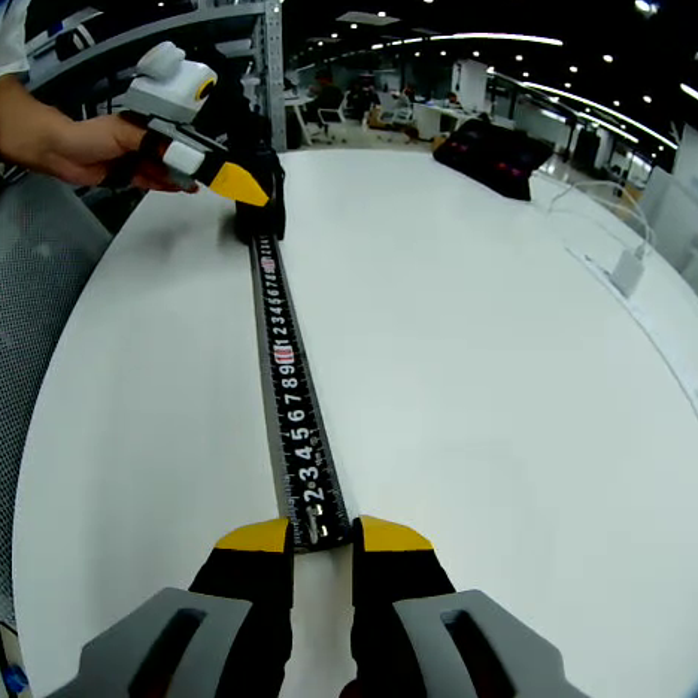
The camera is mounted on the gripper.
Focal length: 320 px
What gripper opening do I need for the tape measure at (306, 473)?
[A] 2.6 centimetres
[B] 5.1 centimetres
A
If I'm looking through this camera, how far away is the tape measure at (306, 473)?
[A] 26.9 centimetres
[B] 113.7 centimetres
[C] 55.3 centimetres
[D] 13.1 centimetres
D
